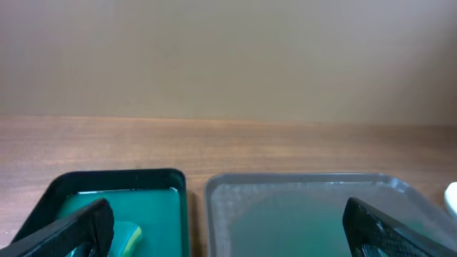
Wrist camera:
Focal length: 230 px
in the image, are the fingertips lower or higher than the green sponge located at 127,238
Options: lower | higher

higher

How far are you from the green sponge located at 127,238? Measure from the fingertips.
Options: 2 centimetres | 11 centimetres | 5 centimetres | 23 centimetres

23 centimetres

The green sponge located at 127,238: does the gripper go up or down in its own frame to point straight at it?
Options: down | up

down

